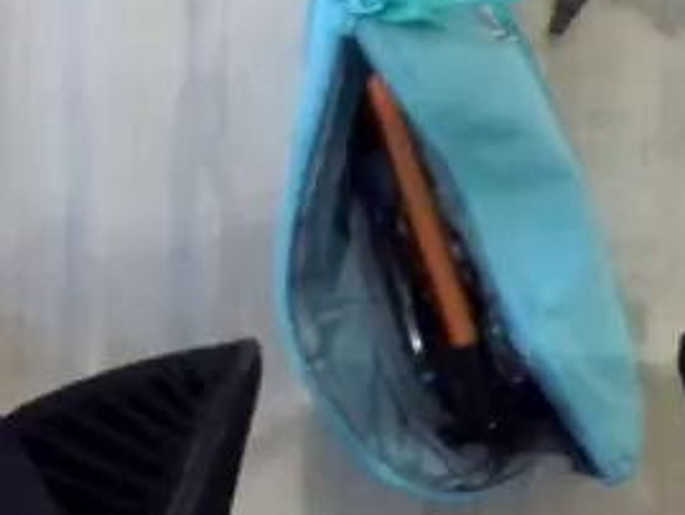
### Quick sanity check: the pen seen at (426, 223) more than 20 centimeters out from the camera?
Options: Yes | No
Yes

### Quick sanity check: the spot at pixel (625, 156) more than 80 centimeters out from the camera?
Options: Yes | No
No

### Quick sanity check: the spot at pixel (220, 325) more than 60 centimeters out from the camera?
Options: No | Yes
No

### Quick sanity check: the spot at pixel (558, 253) more than 10 centimeters out from the camera?
Options: Yes | No
Yes

### Quick sanity check: the spot at pixel (98, 266) more than 81 centimeters out from the camera?
Options: Yes | No
No

